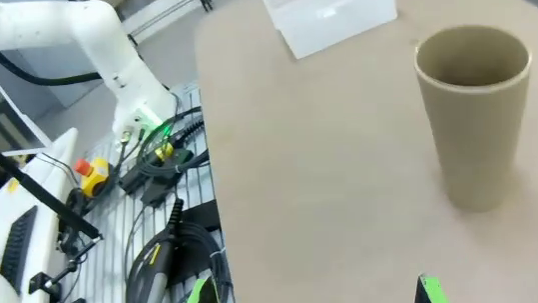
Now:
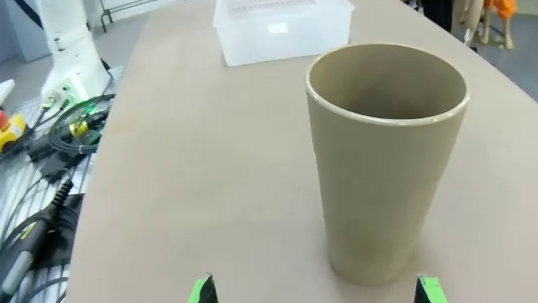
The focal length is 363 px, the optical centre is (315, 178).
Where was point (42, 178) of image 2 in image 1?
[146, 205]
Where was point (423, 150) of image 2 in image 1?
[513, 104]
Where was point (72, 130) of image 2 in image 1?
[159, 154]
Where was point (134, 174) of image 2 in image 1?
[256, 175]
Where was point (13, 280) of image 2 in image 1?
[154, 302]
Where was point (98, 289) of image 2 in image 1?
[263, 278]
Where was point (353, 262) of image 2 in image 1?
[472, 197]
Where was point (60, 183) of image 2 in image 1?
[167, 204]
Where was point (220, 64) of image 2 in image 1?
[288, 59]
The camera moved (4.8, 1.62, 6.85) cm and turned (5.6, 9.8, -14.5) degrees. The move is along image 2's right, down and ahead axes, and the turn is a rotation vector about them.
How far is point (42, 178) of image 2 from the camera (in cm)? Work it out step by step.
Same point in image 1: (146, 205)
Lens distortion: too large to triangulate
Depth by eye ~ 57.4 cm
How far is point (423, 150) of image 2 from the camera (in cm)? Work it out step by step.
Same point in image 1: (513, 104)
Lens distortion: too large to triangulate
Depth by eye ~ 16.8 cm
